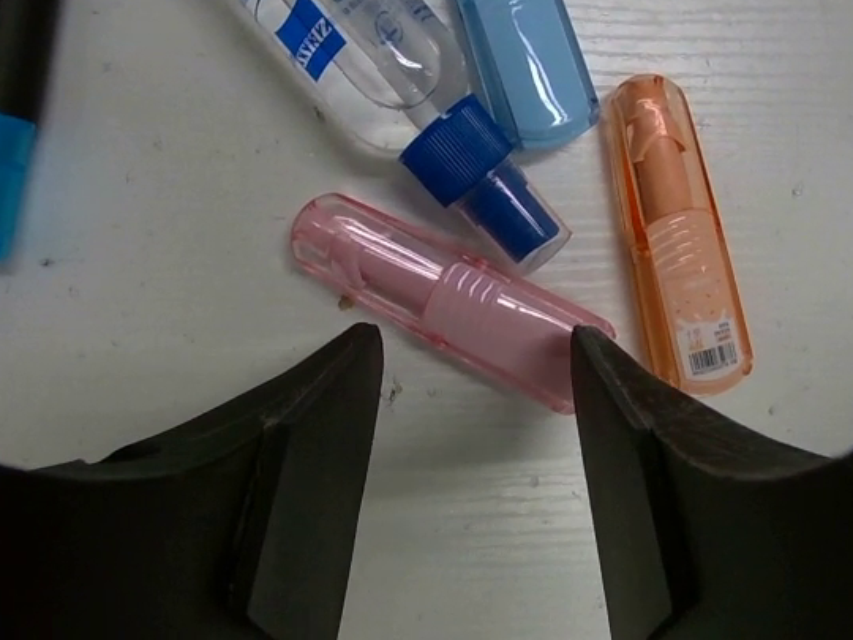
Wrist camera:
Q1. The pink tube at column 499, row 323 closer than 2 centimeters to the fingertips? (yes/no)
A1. Yes

